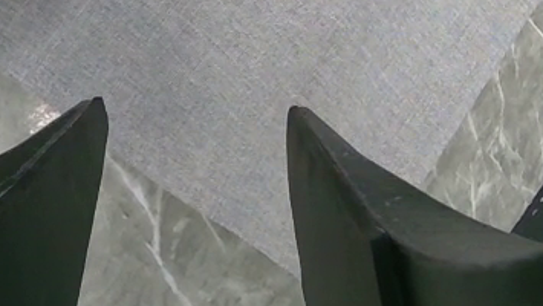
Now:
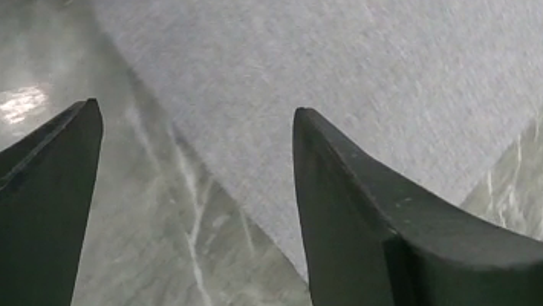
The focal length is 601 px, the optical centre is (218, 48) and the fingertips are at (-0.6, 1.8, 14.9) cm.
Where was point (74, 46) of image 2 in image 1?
out of view
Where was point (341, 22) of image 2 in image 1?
[264, 6]
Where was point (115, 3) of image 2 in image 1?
[9, 45]
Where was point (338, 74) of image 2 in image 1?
[273, 58]
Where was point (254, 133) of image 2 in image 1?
[194, 136]
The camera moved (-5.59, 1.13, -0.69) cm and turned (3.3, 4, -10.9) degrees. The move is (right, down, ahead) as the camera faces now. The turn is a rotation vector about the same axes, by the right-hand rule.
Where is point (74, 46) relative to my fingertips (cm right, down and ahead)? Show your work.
Match in image 1: out of view, so can't triangulate
Depth by eye: about 23.5 cm
Right of the camera = (x - centre x) * depth / focal length = (74 - 218) * 23.5 / 601 = -5.6 cm
Down from the camera = (y - centre y) * depth / focal length = (46 - 48) * 23.5 / 601 = -0.1 cm
Offset = (right, down, depth) - fingertips = (-5.6, -0.1, 23.5) - (-0.6, 1.8, 14.9) = (-5.0, -1.9, 8.6) cm
Between the fingers? no
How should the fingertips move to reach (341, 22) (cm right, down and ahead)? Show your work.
Match in image 1: (264, 6)
Lens distortion: small
Corrected for the turn = (264, 6) rotated by (-3.3, -4, 10.9) degrees = (226, 46)
Shift in x = 226 - 341 = -115 px
Pixels from centre = 226 - 218 = 8 px
Depth = (focal length * move right - pixels from centre * move ahead) / shift = (601 * (-5.59) - 8 * (-0.69)) / (-115) = (-3359.59 - (-5.52)) / (-115) = -3354.07 / (-115) = 29.2 cm
Right of the camera = (x - centre x) * depth / focal length = (341 - 218) * 29.2 / 601 = 6.0 cm
Down from the camera = (y - centre y) * depth / focal length = (22 - 48) * 29.2 / 601 = -1.3 cm
Offset = (right, down, depth) - fingertips = (6.0, -1.3, 29.2) - (-0.6, 1.8, 14.9) = (6.6, -3.1, 14.3) cm
Between the fingers? no
